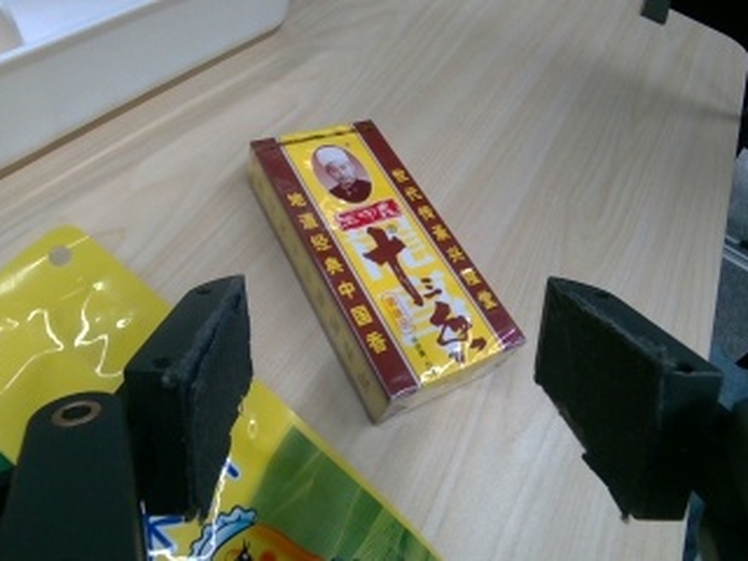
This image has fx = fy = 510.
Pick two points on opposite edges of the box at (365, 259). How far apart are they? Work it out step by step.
Real size ≈ 6.1 cm
Edges: (307, 289), (442, 220)
Size in the image = √((442 - 307)² + (289 - 220)²) = 152 px
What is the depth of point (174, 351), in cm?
7.2
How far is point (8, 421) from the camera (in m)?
0.141
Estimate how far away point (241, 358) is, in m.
0.096
